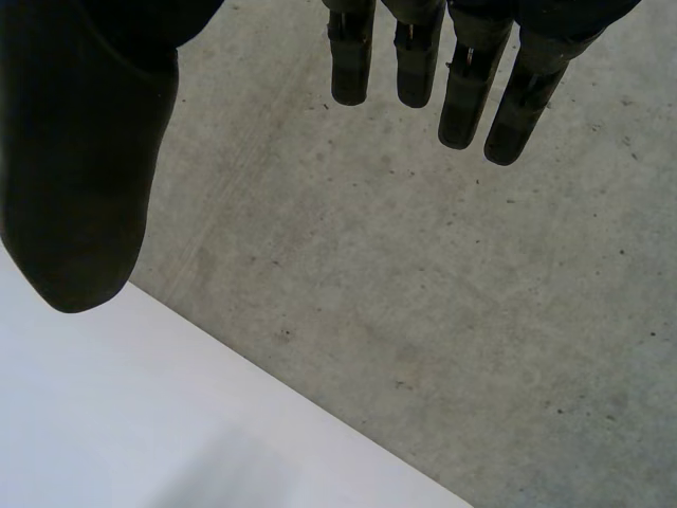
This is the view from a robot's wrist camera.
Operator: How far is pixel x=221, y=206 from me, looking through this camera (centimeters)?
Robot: 69 cm from the camera.
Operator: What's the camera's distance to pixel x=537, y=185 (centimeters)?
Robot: 62 cm, roughly.
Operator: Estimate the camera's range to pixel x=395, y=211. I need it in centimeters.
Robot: Estimated at 66 cm.
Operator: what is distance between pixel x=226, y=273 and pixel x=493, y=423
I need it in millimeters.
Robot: Roughly 495 mm.
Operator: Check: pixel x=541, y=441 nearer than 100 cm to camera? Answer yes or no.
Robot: yes
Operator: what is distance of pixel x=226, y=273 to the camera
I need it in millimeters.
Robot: About 700 mm from the camera.
